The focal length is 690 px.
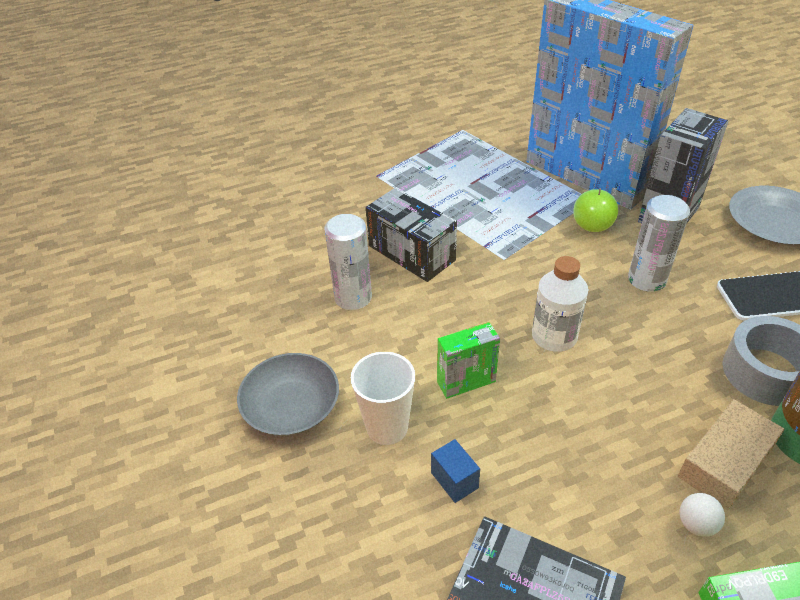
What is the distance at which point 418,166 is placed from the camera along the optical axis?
3.958 feet

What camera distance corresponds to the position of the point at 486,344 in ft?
2.65

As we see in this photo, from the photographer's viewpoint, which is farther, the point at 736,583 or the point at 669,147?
the point at 669,147

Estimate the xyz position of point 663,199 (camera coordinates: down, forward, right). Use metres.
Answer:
(-0.131, 0.902, 0.342)

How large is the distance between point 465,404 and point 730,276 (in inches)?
17.53

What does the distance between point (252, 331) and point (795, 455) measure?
26.61 inches

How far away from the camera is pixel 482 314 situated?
953mm

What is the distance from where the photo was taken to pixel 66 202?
1.17 metres

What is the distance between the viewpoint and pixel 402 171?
3.929ft

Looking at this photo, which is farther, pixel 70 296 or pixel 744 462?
pixel 70 296

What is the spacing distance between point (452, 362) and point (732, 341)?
1.144 feet

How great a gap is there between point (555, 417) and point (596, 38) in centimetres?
54.0

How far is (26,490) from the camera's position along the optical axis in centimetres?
78.4

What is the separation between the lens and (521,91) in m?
1.38

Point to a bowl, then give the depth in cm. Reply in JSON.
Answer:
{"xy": [288, 394], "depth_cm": 86.2}

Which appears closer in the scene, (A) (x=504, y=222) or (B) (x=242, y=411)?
(B) (x=242, y=411)

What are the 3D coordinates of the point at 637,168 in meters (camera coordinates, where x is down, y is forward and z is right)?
(-0.199, 1.050, 0.359)

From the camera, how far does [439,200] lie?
1.14m
